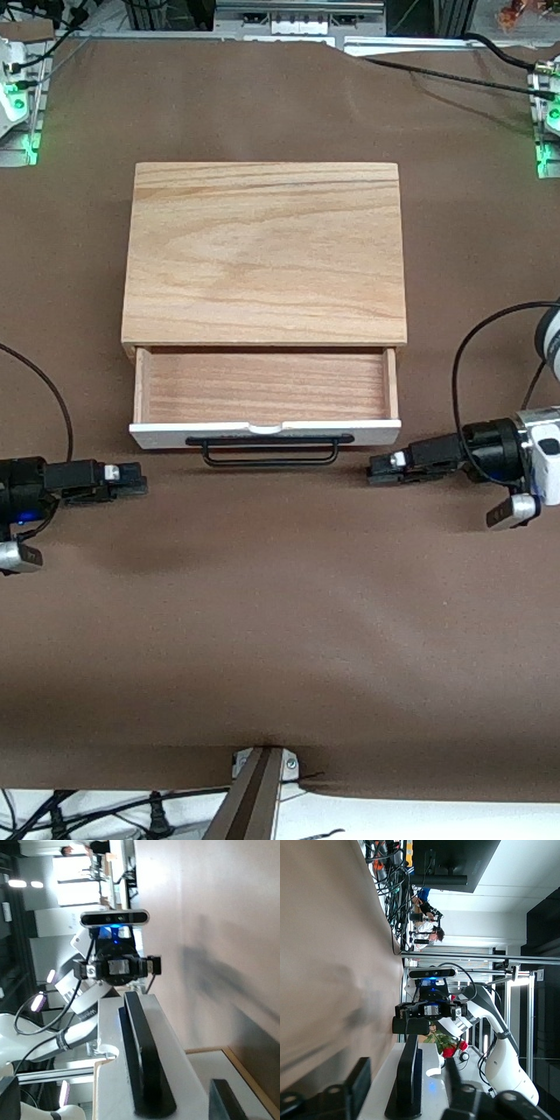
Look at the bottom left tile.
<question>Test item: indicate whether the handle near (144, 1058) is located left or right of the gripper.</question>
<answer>right</answer>
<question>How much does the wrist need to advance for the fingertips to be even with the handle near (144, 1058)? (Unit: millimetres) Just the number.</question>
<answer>97</answer>
